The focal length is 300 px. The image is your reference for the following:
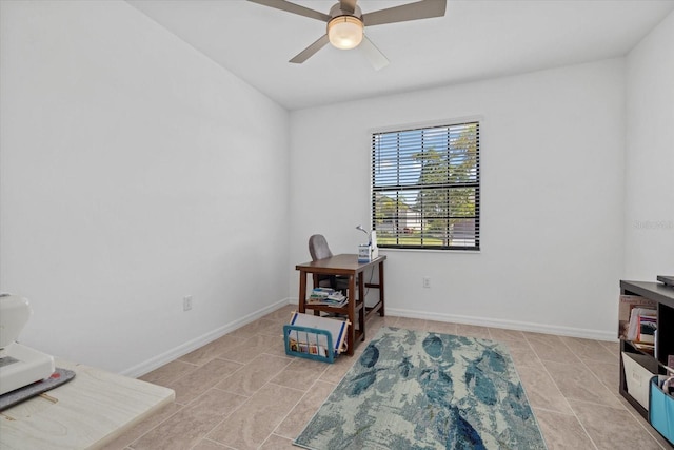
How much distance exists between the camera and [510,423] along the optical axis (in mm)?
1675

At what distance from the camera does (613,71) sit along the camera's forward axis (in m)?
2.80

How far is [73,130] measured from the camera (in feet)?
5.96

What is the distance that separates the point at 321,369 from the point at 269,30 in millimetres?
2669

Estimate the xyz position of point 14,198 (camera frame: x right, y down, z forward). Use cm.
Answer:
(-168, -14, 157)

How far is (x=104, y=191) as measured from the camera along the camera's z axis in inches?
77.8

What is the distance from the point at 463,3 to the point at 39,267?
310 centimetres

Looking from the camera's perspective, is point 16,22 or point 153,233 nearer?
point 16,22

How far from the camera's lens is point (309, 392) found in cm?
199

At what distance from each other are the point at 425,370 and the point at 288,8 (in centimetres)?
259

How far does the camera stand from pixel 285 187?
4.06 metres

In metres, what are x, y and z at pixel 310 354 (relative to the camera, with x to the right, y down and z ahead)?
(-0.22, 1.05, 2.45)

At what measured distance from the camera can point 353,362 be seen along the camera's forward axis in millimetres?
2410

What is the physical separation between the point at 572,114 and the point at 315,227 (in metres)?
2.98

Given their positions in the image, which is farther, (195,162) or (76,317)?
(195,162)

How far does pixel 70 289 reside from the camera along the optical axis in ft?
5.90

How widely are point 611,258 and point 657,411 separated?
1.73 metres

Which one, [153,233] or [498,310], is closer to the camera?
[153,233]

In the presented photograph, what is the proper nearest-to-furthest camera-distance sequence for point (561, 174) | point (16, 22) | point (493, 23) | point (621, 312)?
point (16, 22) < point (621, 312) < point (493, 23) < point (561, 174)

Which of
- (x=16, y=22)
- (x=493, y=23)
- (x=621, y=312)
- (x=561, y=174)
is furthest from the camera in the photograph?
(x=561, y=174)

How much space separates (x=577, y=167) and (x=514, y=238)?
0.88 meters

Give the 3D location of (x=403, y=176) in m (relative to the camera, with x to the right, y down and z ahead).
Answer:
(0.79, -0.57, 3.58)

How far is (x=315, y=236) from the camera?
321 cm
